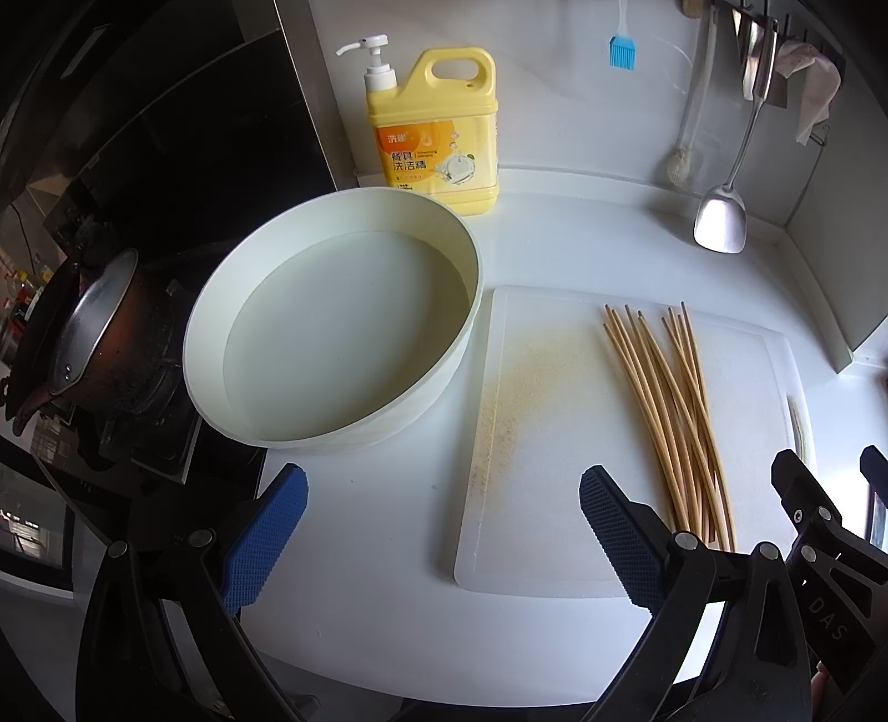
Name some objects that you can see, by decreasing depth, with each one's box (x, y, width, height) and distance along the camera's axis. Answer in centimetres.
- cooking pot: [183, 188, 300, 264]; 31.3 cm
- yellow detergent bottle: [337, 34, 162, 181]; 30.1 cm
- white cutting board: [455, 287, 358, 310]; 26.5 cm

